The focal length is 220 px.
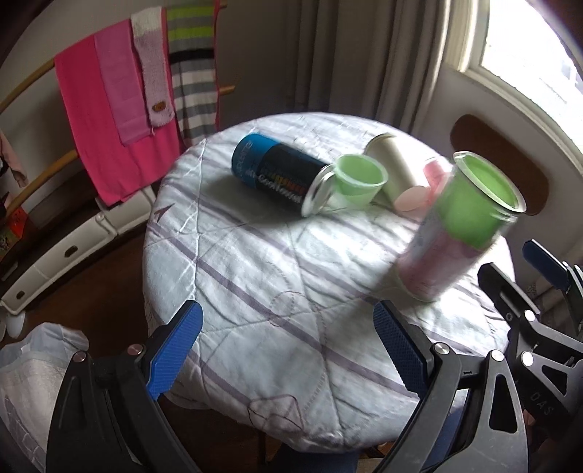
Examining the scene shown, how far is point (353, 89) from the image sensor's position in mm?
843

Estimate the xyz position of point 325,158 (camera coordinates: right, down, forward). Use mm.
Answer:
(60, -125, 324)

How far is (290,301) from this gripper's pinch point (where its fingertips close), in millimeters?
58

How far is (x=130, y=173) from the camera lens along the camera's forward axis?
0.78 meters

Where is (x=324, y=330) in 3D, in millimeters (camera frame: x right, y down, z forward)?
(31, 74, 170)

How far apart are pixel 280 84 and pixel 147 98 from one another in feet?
2.85

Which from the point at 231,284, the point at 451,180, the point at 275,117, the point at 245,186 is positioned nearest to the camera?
the point at 451,180

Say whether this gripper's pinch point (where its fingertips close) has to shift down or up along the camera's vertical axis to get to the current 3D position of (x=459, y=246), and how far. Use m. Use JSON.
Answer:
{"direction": "up", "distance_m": 0.030}

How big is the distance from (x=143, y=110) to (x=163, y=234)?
79.9 cm

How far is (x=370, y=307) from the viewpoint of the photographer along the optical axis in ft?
0.60

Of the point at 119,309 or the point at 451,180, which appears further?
the point at 119,309

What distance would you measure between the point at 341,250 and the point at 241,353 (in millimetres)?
135

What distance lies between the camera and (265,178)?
0.23 m

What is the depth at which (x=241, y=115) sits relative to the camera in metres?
1.21

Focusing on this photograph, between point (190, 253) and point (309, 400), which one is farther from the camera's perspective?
point (190, 253)

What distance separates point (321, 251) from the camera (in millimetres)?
218

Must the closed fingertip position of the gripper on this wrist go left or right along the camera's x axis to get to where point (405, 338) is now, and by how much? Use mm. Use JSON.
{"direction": "right", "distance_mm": 49}

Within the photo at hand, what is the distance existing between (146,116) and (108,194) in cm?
38.2

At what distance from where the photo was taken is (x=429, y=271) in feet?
0.53

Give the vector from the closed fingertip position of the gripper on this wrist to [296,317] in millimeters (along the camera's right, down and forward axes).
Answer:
(8, 29, 46)

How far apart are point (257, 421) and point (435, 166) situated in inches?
13.86

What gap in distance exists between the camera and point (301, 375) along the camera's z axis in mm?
147

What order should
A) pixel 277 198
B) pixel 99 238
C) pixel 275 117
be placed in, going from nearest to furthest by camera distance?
1. pixel 277 198
2. pixel 275 117
3. pixel 99 238

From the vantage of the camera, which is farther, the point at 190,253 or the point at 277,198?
the point at 277,198

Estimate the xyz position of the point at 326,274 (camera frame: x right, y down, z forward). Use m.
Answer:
(0.036, 0.032, 0.203)

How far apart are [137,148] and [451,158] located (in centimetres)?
129.6

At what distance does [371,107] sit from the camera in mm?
802
